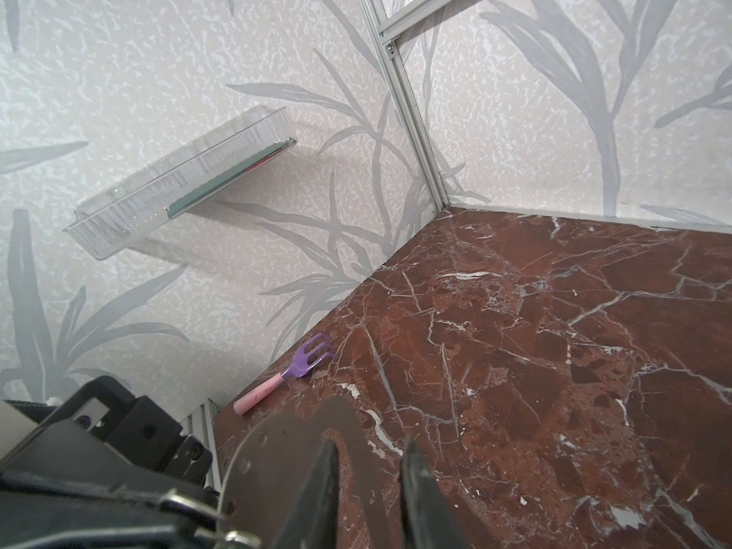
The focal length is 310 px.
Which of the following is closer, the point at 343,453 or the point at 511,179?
the point at 343,453

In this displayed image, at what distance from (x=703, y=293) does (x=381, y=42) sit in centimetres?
67.9

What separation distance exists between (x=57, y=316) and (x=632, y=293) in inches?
34.41

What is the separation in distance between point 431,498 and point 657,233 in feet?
1.86

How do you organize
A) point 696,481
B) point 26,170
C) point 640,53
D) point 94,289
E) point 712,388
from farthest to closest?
point 94,289, point 26,170, point 640,53, point 712,388, point 696,481

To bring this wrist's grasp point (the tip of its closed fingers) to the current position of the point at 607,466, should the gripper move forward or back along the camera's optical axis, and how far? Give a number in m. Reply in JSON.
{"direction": "forward", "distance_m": 0.192}

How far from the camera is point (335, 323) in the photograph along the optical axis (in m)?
0.66

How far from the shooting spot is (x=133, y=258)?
1.820 ft

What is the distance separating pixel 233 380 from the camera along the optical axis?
69.1 centimetres

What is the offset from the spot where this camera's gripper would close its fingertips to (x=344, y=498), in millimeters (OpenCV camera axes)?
(-25, 206, 283)

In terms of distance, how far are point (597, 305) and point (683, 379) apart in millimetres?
117

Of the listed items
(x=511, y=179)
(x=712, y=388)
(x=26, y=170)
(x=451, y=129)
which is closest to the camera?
(x=712, y=388)

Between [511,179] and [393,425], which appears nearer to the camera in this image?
[393,425]

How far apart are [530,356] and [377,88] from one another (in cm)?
61.4

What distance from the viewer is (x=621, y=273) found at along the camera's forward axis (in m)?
0.43

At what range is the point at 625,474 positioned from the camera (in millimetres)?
277

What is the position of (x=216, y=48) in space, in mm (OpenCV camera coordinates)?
(-263, -371, 546)

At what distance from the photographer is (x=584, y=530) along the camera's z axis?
0.26 m

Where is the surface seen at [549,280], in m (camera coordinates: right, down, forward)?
(0.283, 0.009, 0.477)

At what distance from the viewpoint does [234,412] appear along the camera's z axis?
594 mm

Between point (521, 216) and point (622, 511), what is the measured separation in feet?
1.59

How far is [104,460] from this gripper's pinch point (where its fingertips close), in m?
0.08

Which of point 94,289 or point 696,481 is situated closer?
point 696,481

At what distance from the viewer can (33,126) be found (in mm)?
456

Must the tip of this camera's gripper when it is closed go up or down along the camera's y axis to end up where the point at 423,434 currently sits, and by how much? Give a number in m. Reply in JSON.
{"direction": "down", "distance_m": 0.138}

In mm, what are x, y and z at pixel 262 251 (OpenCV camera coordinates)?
(-222, -46, 664)

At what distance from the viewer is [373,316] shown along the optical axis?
0.61m
